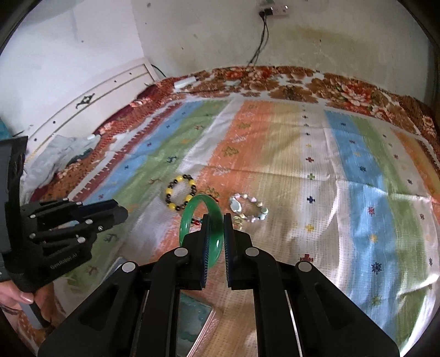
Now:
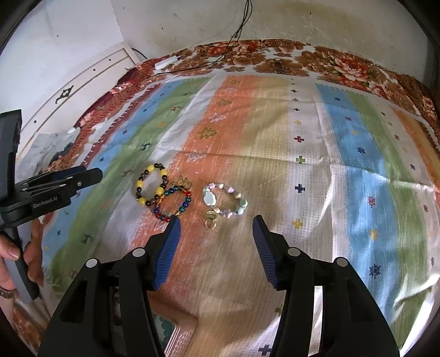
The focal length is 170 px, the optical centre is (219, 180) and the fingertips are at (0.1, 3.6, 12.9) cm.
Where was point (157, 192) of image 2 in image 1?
[186, 199]
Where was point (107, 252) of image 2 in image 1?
[134, 250]
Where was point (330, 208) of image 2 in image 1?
[336, 216]
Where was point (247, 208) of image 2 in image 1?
[267, 215]
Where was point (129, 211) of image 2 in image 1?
[158, 214]
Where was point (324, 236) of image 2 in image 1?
[331, 238]
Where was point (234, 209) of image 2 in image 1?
[257, 215]
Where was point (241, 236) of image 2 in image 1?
[262, 238]
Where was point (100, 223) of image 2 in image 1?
[126, 224]
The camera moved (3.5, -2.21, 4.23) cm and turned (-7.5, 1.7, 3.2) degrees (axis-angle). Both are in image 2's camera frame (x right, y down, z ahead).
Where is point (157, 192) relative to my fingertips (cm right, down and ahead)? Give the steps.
Match in image 1: (186, 199)
Lens distortion: too large to triangulate
Estimated depth ≈ 27.0 cm
Right of the camera ≈ -10.4 cm
Down from the camera ≈ 2.2 cm
From the fingertips = (right, down, depth) - fingertips = (-10.4, 2.2, 27.0) - (0.1, 3.6, 12.9) = (-10.5, -1.4, 14.1) cm
Between the fingers? no
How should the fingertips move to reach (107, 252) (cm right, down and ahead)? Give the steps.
Match in image 1: (134, 250)
Lens distortion: too large to triangulate
Estimated depth ≈ 21.6 cm
Right of the camera ≈ -18.4 cm
Down from the camera ≈ 11.9 cm
From the fingertips = (right, down, depth) - fingertips = (-18.4, 11.9, 21.6) - (0.1, 3.6, 12.9) = (-18.5, 8.3, 8.7) cm
Between the fingers? no
